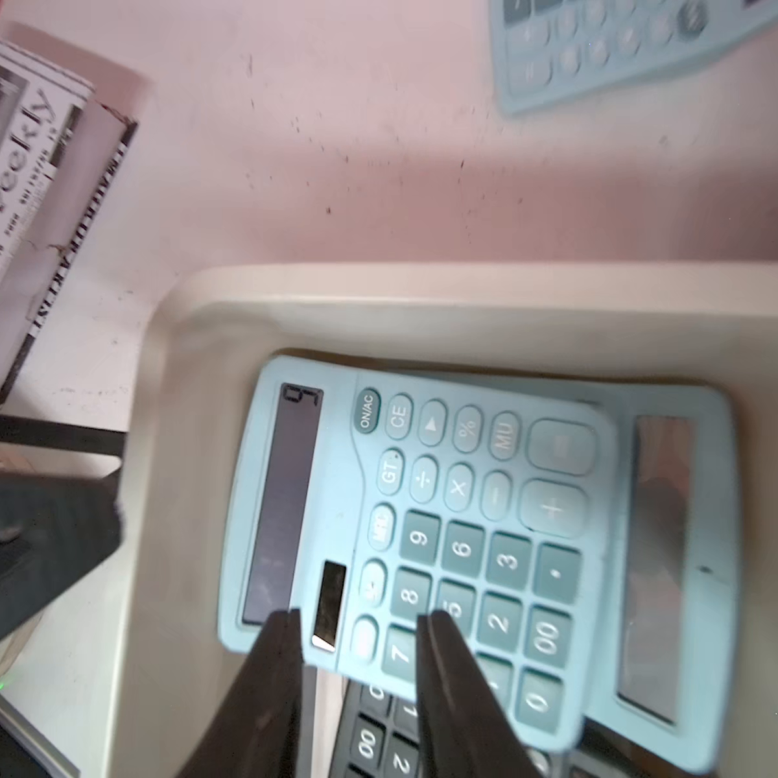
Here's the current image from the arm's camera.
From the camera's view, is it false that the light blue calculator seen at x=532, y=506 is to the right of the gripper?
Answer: no
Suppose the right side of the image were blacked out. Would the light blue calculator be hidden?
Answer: yes
